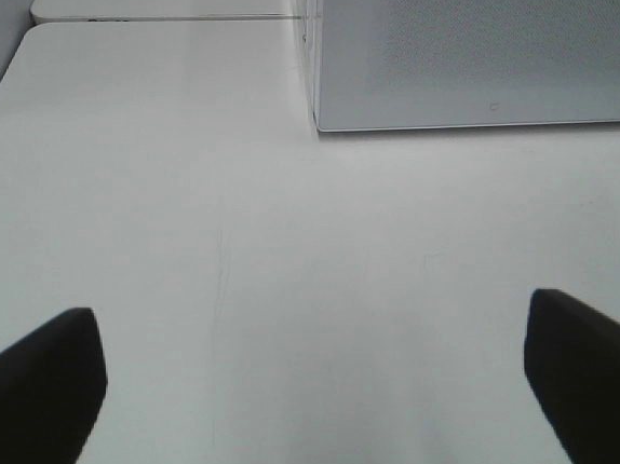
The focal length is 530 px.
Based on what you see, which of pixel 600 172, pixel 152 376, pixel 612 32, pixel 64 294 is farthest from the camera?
pixel 600 172

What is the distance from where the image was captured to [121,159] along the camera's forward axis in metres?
0.535

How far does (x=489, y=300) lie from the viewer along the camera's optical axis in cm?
43.1

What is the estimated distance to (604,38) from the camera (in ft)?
1.555

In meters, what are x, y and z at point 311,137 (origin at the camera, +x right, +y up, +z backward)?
(0.002, 0.099, -0.553)

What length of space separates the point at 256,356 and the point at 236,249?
0.333 feet

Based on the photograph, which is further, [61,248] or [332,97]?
[332,97]

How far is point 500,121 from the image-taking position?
0.544 metres

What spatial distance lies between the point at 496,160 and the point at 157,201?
0.333 m

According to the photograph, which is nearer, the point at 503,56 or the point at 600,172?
the point at 503,56

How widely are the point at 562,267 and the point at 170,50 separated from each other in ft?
1.653

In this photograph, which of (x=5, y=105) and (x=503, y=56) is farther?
(x=5, y=105)

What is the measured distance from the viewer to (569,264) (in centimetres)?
45.1

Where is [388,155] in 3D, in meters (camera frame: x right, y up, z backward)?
(0.079, 0.077, -0.535)

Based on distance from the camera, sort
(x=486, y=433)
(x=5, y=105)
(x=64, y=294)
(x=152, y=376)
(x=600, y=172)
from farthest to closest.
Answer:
1. (x=5, y=105)
2. (x=600, y=172)
3. (x=64, y=294)
4. (x=152, y=376)
5. (x=486, y=433)

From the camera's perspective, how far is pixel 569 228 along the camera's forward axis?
47.6 centimetres

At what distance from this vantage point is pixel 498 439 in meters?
0.364

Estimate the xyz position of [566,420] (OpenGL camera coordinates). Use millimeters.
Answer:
(51, -37, -108)

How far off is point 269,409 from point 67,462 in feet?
0.923

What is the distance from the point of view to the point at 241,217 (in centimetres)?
48.6

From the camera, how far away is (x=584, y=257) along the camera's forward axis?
0.456m

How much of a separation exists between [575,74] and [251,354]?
39.5cm

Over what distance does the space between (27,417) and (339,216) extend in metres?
0.402
